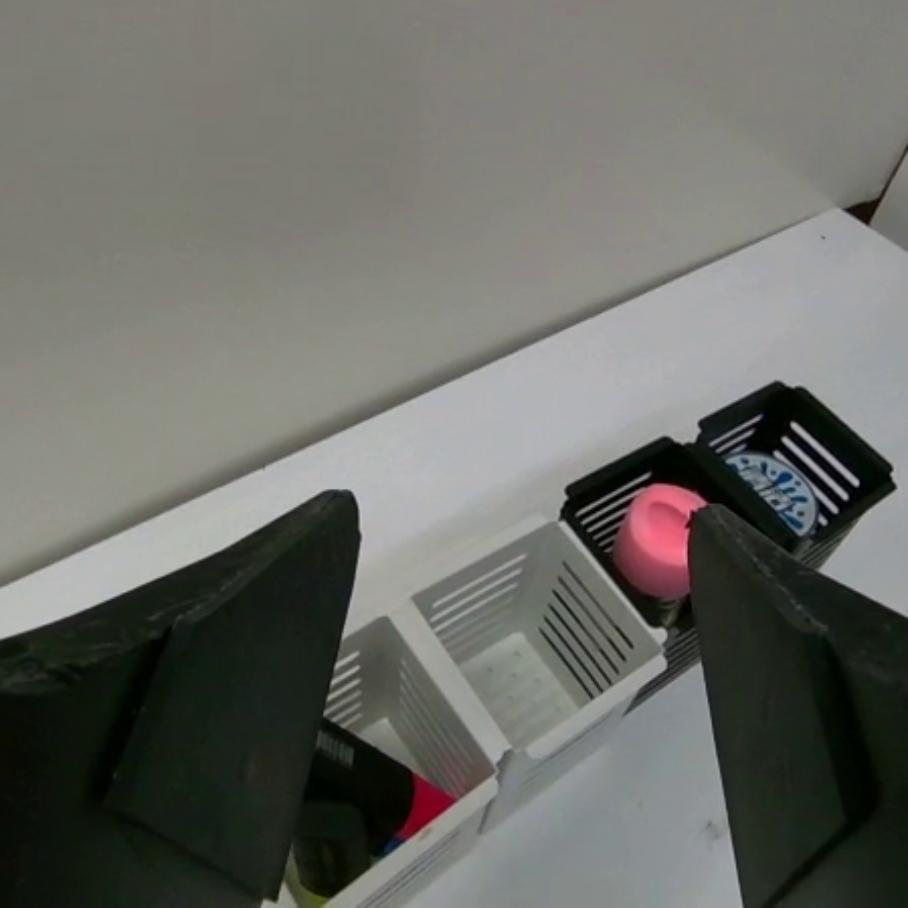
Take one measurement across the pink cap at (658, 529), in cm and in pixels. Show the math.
Physical span ~ 4.6 cm
Endpoints: (647, 592), (666, 487)
Span in the image = sqrt((666 - 647)**2 + (592 - 487)**2) = 107 px
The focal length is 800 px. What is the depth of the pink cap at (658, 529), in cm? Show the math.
Depth = focal length * physical span / span in the image = 800 * 4.6 / 107 = 34.4 cm
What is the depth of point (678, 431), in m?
0.552
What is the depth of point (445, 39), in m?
0.356
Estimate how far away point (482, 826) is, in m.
0.336
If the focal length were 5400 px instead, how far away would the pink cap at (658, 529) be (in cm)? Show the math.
Depth = focal length * physical span / span in the image = 5400 * 4.6 / 107 = 232.1 cm
